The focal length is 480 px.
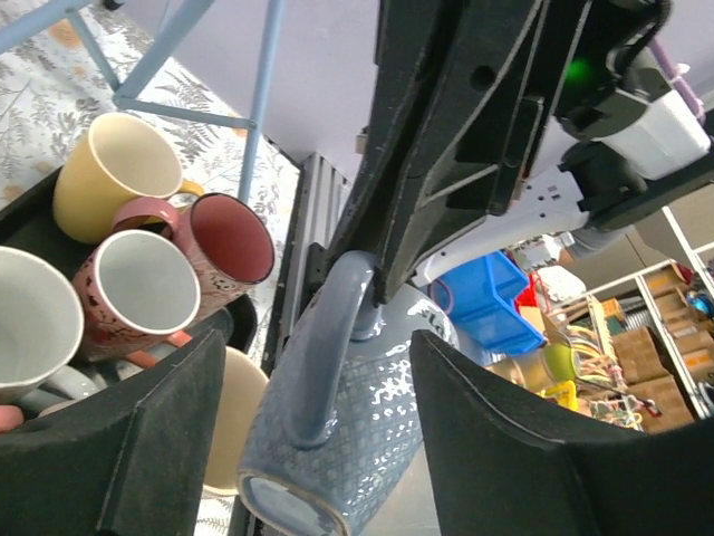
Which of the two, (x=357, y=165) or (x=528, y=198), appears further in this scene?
(x=357, y=165)

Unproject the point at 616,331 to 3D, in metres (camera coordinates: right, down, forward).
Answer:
(2.068, 0.506, 3.943)

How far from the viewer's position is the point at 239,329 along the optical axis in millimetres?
505

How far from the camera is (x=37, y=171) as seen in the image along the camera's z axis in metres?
0.411

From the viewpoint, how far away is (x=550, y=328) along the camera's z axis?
3562 millimetres

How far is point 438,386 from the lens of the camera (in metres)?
0.117

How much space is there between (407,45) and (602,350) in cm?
381.8

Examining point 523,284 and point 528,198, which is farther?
point 523,284

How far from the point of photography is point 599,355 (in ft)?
11.330

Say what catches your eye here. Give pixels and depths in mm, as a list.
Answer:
- mug (354, 430): 150 mm

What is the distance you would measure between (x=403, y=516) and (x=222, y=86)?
650mm

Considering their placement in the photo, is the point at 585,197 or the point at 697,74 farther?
the point at 697,74

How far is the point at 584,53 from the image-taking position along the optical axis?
26.2 cm

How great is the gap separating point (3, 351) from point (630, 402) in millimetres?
3859

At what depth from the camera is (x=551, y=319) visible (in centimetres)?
370.7

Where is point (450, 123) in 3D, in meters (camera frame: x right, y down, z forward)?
(0.030, -0.047, 0.159)

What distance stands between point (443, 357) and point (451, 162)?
83mm

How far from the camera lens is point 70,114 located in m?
0.467
